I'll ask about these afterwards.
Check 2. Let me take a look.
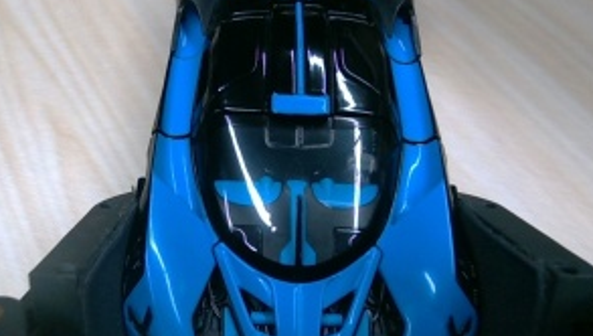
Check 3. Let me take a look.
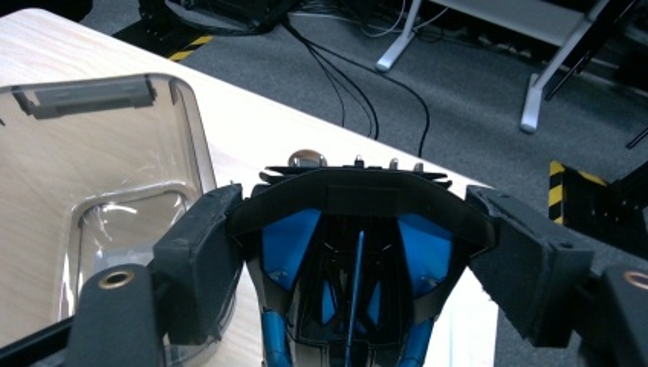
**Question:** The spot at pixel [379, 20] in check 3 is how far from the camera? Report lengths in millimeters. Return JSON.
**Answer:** {"estimate_mm": 1973}

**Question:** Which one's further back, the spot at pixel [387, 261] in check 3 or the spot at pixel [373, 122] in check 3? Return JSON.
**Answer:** {"estimate": "spot at pixel [373, 122] in check 3"}

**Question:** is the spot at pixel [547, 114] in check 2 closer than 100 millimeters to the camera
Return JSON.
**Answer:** {"estimate": false}

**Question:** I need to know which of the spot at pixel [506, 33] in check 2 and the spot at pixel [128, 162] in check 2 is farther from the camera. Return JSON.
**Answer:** {"estimate": "spot at pixel [506, 33] in check 2"}

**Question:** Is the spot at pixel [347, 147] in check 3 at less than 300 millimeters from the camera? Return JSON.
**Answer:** {"estimate": false}

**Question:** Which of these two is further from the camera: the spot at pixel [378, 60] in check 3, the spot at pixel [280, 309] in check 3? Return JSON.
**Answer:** {"estimate": "spot at pixel [378, 60] in check 3"}

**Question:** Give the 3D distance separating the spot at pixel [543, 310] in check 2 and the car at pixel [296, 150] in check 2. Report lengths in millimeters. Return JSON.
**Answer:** {"estimate_mm": 45}

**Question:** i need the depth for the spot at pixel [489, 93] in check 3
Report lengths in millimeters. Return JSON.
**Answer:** {"estimate_mm": 1667}

